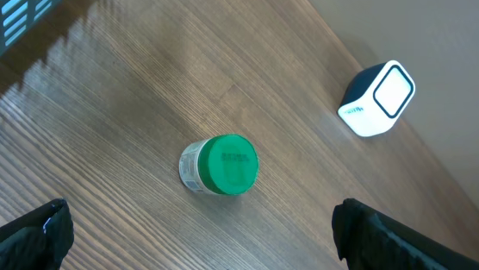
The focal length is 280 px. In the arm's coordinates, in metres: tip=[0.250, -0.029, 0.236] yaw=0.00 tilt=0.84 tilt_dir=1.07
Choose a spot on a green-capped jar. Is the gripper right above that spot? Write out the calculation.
Green-capped jar: at (219, 159)
Where the gripper would land: (98, 195)
Gap right in the picture ≈ 0.106 m
Gap up in the picture ≈ 0.039 m
Picture right, in the arm's axes = (cos(yaw), sin(yaw)) = (cos(0.00), sin(0.00)) = (1.000, 0.000)
Picture up, in the arm's axes = (-sin(yaw), cos(yaw)) = (0.000, 1.000)
Move = gap right × picture right + gap up × picture up = 0.106 × (1.000, 0.000) + 0.039 × (0.000, 1.000) = (0.106, 0.039) m
Goal = tip + move = (0.250, -0.029) + (0.106, 0.039) = (0.356, 0.010) m
Length of the move = √(0.106² + 0.039²) = 0.113 m
Lined up (within 0.02 m)? 0.113 ≥ 0.02, so no
